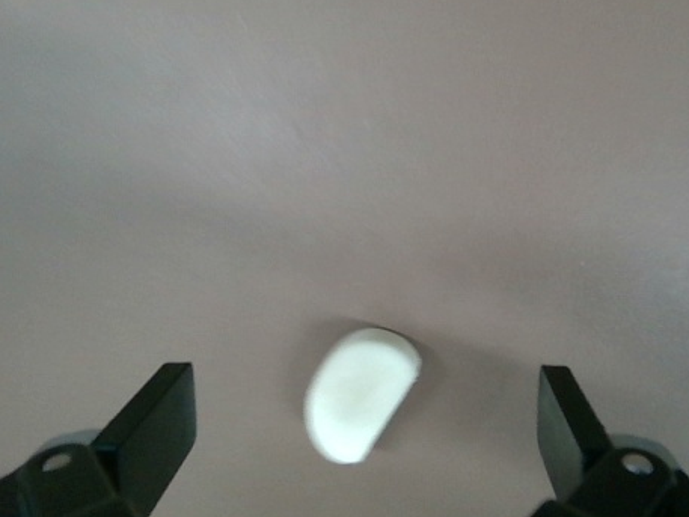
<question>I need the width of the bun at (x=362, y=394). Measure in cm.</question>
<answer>4.3 cm</answer>
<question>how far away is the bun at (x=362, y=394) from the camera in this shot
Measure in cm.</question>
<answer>28.0 cm</answer>
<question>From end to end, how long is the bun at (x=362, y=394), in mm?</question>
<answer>67 mm</answer>
